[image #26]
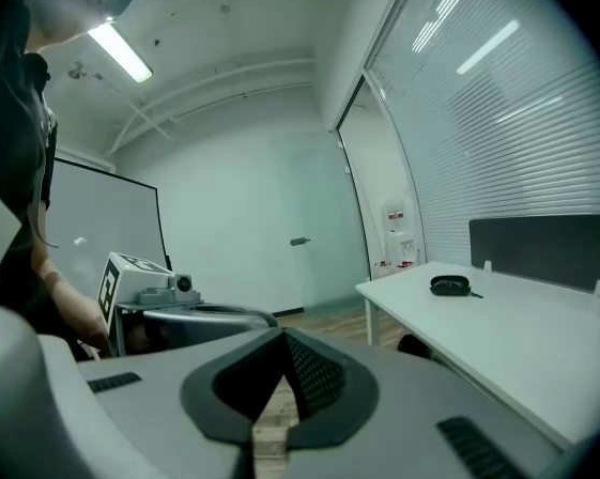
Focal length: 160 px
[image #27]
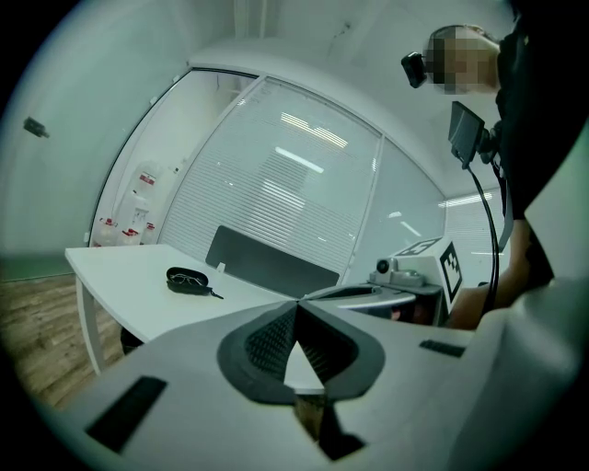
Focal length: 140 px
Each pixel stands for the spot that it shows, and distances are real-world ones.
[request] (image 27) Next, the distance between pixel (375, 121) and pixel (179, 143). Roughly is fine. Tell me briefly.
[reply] Estimated: 8 feet.
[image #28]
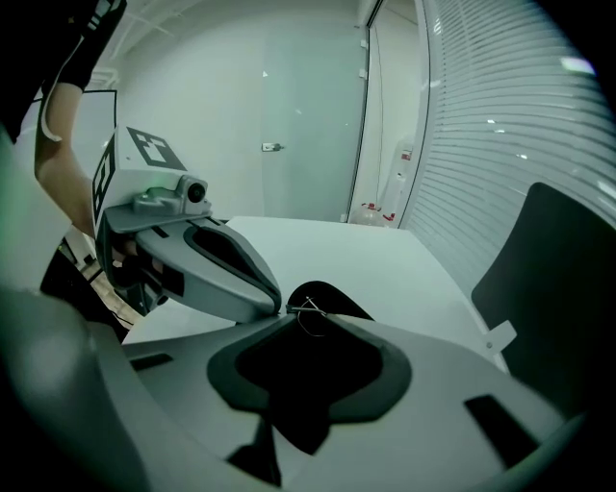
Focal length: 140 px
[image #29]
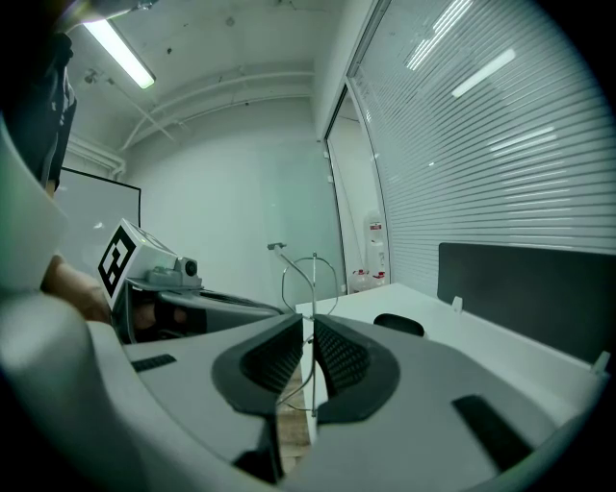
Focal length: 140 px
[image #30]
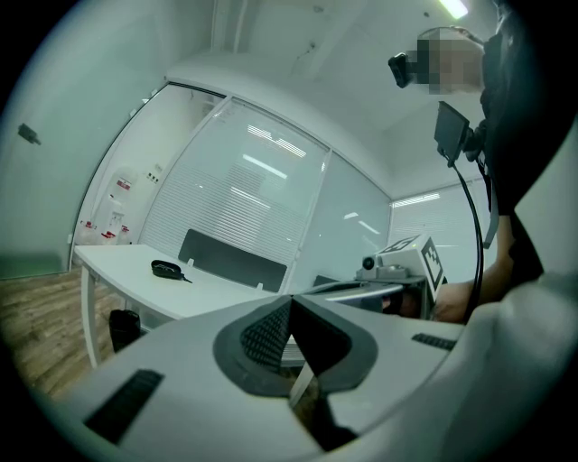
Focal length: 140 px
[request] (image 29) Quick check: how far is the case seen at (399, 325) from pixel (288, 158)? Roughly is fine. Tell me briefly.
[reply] Roughly 6 feet.
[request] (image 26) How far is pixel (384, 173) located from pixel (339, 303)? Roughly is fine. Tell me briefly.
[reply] About 6 feet.
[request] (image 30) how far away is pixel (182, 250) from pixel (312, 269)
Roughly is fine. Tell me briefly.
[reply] I get 3 feet.
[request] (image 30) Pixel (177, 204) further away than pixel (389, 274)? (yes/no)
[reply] Yes
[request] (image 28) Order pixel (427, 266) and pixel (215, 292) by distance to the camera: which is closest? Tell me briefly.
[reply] Pixel (215, 292) is in front.
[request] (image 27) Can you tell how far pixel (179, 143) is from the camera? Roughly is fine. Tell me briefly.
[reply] The depth is 4 feet.
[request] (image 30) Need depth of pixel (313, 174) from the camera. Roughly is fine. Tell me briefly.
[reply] It's 4 feet away.
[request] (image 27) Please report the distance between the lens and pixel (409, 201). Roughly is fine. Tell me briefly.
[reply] Depth: 3 feet.
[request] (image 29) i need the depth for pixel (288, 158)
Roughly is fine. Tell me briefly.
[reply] Looks like 5 feet.
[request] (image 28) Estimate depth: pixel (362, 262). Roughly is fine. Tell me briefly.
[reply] The depth is 1 foot.
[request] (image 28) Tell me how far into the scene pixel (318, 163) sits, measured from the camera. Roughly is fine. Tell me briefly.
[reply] That's 4 feet.
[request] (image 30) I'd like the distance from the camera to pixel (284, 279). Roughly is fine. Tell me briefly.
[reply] The camera is 3 feet from pixel (284, 279).
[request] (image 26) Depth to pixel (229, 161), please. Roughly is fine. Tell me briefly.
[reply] 6 feet, roughly.
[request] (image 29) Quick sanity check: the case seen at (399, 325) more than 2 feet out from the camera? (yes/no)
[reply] No
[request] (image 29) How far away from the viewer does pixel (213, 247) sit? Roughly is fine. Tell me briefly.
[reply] Its depth is about 5 feet.
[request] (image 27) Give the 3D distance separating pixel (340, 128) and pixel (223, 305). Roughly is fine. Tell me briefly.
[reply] Around 5 feet, point to point.
